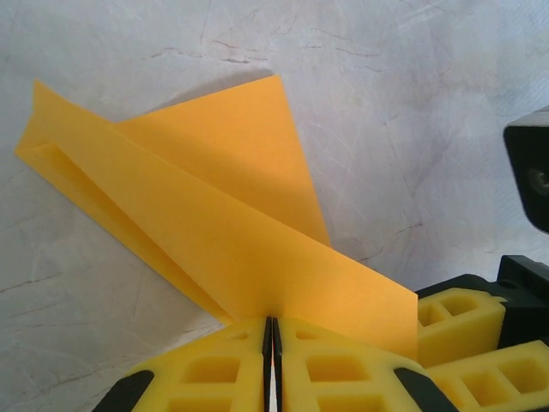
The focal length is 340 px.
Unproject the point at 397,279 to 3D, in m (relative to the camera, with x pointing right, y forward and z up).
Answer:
(0.063, 0.165, -0.035)

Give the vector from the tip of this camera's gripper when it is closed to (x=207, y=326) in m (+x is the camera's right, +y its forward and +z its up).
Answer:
(-0.020, 0.010, -0.001)

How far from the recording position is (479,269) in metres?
0.224

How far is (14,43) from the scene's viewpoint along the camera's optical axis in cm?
7.3

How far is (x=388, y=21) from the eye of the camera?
15.5cm

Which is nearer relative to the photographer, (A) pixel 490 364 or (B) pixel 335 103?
(A) pixel 490 364

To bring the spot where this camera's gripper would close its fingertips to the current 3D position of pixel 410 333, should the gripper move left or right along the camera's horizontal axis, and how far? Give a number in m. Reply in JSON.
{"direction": "right", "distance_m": 0.045}

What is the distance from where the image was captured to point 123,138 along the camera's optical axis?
0.074m

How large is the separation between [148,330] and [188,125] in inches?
2.27

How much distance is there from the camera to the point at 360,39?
0.471ft

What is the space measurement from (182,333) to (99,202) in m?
0.044

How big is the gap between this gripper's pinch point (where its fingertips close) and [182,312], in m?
0.027

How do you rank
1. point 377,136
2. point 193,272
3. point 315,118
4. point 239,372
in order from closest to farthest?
point 239,372 < point 193,272 < point 315,118 < point 377,136

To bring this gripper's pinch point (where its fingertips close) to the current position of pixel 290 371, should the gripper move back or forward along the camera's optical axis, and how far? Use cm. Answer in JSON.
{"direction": "back", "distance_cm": 3.0}

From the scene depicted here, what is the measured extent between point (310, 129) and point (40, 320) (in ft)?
0.332

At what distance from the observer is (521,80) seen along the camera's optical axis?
0.266 m

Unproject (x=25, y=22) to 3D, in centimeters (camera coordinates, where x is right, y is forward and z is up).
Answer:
(-5.4, 7.4, 4.1)

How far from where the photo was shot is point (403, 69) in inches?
6.44

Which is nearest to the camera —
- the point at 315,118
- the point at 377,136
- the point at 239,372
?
the point at 239,372

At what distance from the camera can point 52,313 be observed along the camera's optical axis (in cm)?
7.8

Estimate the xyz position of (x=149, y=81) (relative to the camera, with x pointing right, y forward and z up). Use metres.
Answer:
(-0.033, 0.091, 0.034)

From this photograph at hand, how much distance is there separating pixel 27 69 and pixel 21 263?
0.142 feet

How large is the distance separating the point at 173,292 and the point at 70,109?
0.176 feet

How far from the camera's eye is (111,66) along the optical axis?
0.278 feet

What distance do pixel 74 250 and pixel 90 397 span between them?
38 millimetres

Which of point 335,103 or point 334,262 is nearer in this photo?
point 334,262
